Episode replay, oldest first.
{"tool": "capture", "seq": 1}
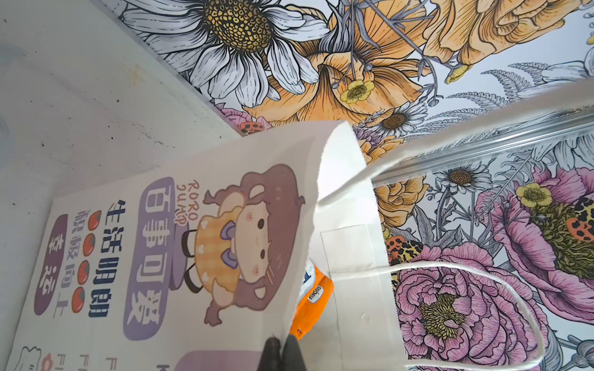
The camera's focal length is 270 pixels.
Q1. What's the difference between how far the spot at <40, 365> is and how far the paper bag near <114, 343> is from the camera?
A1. approx. 2.6 centimeters

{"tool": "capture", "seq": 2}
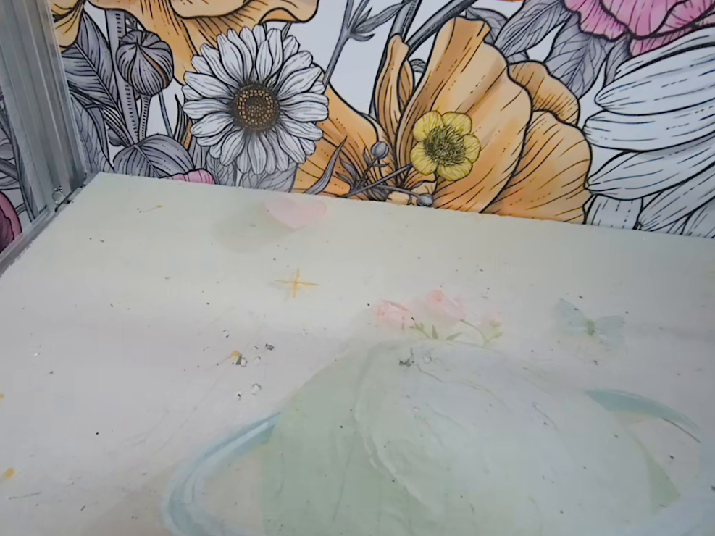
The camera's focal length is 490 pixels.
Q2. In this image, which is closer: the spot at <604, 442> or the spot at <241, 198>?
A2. the spot at <604, 442>

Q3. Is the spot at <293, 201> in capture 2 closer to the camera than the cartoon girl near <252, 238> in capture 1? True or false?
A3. false

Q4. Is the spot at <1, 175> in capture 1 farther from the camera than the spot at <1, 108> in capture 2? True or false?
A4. false

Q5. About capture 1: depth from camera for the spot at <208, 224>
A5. approx. 14.1 centimeters

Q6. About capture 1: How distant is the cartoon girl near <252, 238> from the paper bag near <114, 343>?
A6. approx. 10.3 centimeters

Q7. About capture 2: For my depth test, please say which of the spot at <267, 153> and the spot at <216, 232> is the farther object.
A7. the spot at <267, 153>

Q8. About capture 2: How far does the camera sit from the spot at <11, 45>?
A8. approx. 37.2 centimeters

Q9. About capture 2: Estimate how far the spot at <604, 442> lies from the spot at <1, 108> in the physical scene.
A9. approx. 48.9 centimeters

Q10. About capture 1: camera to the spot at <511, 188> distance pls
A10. approx. 70.2 centimeters

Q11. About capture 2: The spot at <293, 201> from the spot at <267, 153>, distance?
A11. approx. 6.1 centimeters

